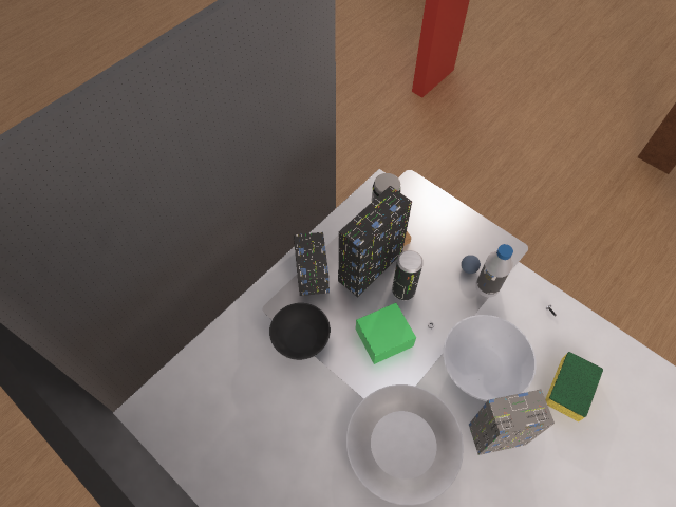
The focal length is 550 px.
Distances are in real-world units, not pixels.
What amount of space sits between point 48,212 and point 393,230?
2.076 ft

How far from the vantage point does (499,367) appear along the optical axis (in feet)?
3.779

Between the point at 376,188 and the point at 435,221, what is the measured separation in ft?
0.588

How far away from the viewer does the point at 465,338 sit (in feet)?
3.840

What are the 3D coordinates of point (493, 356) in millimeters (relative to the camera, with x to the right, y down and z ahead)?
(327, 216, 1164)

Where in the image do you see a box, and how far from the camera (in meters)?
[510, 421], 0.932 meters

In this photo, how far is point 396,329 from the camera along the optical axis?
114.3 cm

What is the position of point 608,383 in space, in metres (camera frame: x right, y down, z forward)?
(0.556, 0.268, 1.138)

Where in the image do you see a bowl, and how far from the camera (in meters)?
(489,357), 1.162 meters

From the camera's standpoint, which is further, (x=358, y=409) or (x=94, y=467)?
(x=358, y=409)

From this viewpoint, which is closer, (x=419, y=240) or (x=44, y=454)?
(x=419, y=240)

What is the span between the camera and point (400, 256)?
1.137 m

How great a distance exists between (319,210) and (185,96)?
0.757 m

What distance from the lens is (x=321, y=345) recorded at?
115.3 centimetres

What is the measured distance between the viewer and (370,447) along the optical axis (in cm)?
106.6

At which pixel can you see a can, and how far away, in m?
(407,275), 1.132 m

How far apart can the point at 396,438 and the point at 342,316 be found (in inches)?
11.06

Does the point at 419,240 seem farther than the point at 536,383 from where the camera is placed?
Yes

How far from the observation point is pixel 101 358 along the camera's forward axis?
125.5cm

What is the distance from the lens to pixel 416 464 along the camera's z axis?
105.1 centimetres
